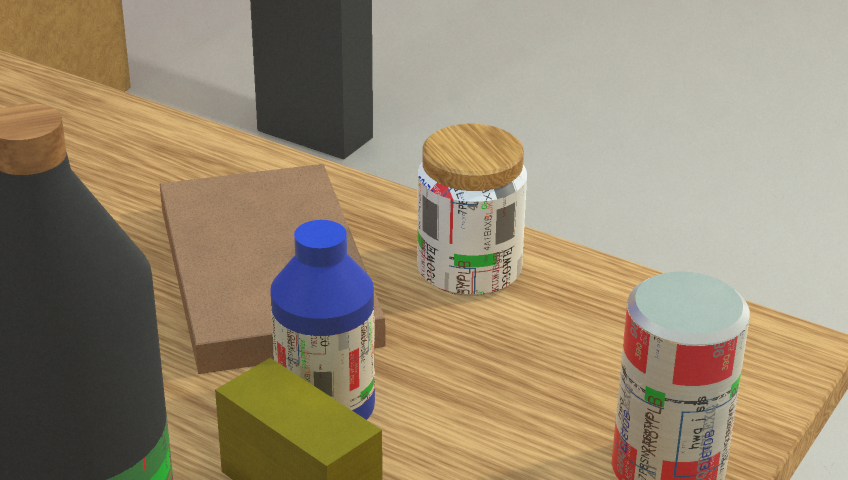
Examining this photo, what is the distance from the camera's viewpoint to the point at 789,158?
8.134 ft

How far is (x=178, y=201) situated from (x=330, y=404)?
299 mm

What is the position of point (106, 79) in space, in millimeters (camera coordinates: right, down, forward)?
(-521, -263, 2587)

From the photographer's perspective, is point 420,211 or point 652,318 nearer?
point 652,318

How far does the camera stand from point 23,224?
62.9 centimetres

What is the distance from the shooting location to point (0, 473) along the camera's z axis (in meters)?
0.679

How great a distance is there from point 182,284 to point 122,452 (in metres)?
0.360

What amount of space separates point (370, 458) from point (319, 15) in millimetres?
1558

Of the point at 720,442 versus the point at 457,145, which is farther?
the point at 457,145

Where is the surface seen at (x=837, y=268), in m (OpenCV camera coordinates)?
(0.583, 0.040, 2.223)

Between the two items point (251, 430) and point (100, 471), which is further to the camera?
point (251, 430)

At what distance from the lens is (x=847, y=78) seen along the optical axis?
2709 millimetres

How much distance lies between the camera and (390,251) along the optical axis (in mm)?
1112

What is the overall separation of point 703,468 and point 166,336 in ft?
1.185

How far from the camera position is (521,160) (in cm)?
103.2

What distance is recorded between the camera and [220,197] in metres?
1.125

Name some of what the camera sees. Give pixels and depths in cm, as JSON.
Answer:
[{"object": "bottle", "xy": [326, 317], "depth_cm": 89.9}, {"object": "jar", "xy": [471, 209], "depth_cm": 102.3}]

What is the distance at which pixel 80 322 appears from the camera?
25.13 inches
